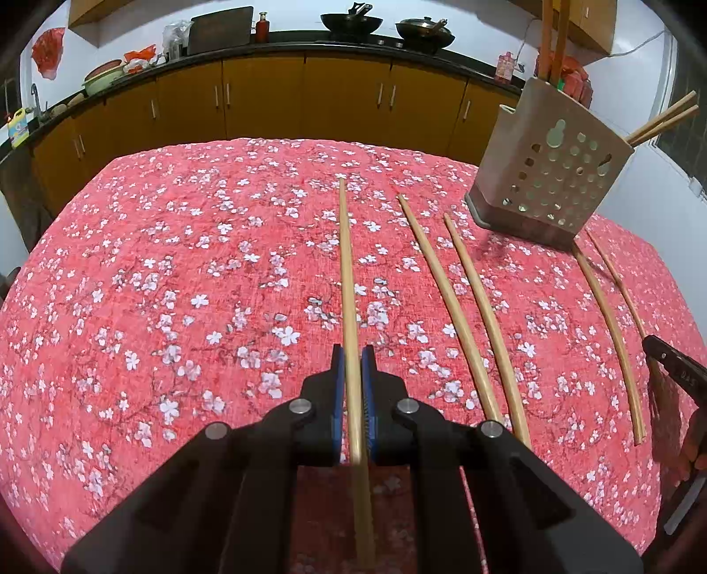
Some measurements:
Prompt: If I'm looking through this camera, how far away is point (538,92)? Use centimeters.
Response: 11.6 cm

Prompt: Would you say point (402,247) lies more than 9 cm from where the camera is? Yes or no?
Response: Yes

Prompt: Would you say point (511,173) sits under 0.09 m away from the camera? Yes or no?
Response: No

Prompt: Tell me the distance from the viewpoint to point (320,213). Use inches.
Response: 7.8 in

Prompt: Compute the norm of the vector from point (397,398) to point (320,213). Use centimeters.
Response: 15.4 cm

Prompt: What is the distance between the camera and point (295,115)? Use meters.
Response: 1.051 m

